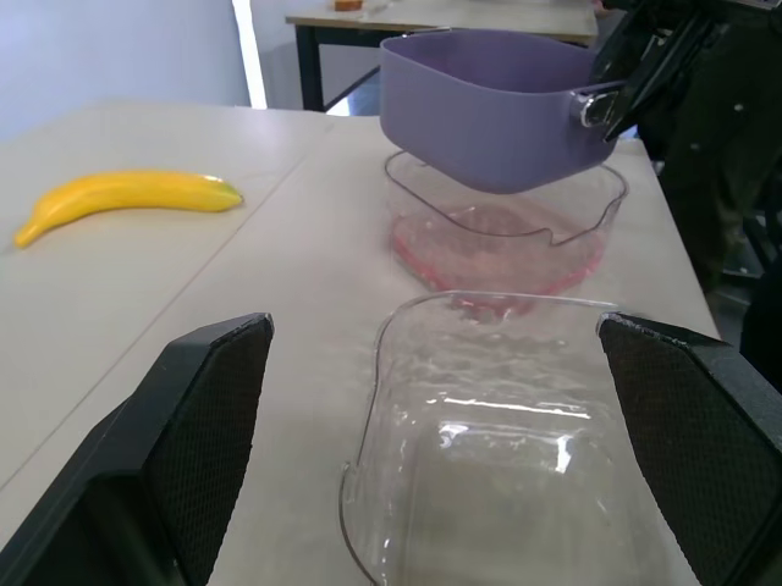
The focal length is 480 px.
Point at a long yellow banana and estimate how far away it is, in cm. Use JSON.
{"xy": [124, 193], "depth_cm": 44.2}
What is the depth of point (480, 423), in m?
0.267
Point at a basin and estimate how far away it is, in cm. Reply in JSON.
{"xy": [488, 238], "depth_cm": 29.8}
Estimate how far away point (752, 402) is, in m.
0.063
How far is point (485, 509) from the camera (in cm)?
22.9
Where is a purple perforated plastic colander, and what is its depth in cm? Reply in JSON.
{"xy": [488, 115], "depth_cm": 26.3}
